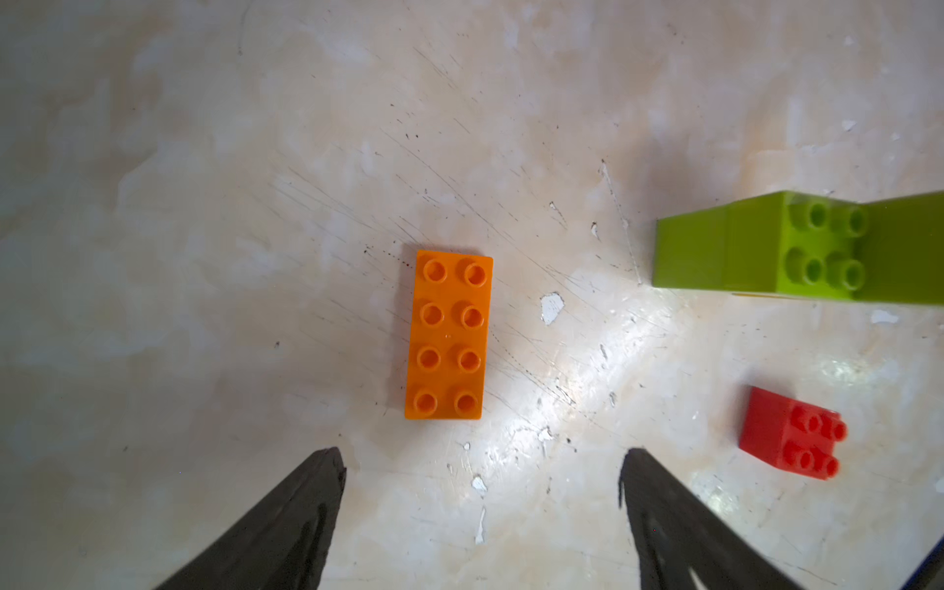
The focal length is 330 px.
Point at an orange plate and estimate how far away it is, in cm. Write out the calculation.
Pixel: (454, 277)
Edge pixels: (410, 334), (487, 340)
Size in the image = sqrt((487 - 410)^2 + (340 - 334)^2) = 77 px
True size ≈ 3.1 cm
Depth = focal length * true size / size in the image = 330 * 3.1 / 77 = 13.3 cm
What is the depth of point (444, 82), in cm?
14.1
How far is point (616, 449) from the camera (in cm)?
15.9
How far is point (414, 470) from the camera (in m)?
0.141
